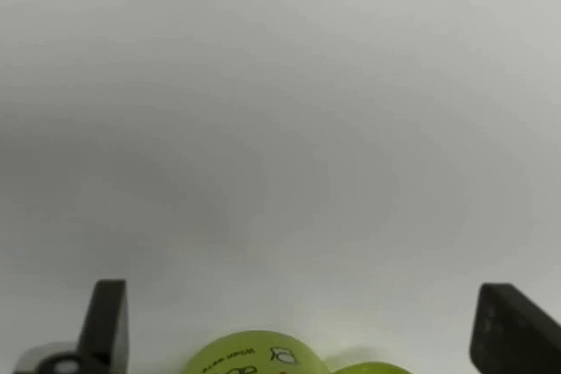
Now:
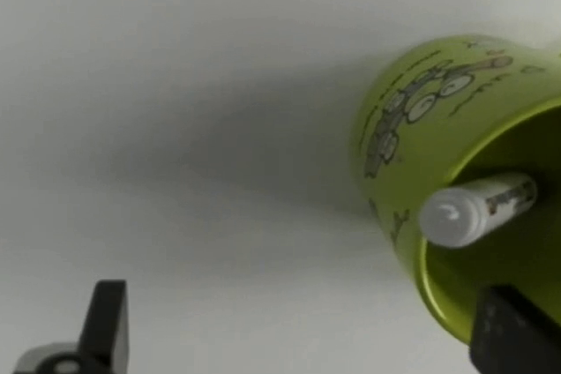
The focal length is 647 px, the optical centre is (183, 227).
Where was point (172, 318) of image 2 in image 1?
out of view
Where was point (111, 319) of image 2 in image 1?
on the gripper
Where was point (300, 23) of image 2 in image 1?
[159, 295]
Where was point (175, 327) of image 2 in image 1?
out of view
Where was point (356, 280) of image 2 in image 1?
out of view
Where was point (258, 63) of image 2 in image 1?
hidden
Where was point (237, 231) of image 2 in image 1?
out of view
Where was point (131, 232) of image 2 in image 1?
out of view
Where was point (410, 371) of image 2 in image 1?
out of view
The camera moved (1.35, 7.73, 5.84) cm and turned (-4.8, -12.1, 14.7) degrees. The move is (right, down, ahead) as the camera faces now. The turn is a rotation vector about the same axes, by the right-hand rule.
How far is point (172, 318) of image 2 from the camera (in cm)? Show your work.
Same point in image 1: out of view, so can't triangulate
Depth ≈ 30.2 cm
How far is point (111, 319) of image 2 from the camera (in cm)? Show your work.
Same point in image 1: it moves with the camera, so can't triangulate
Depth ≈ 13.5 cm
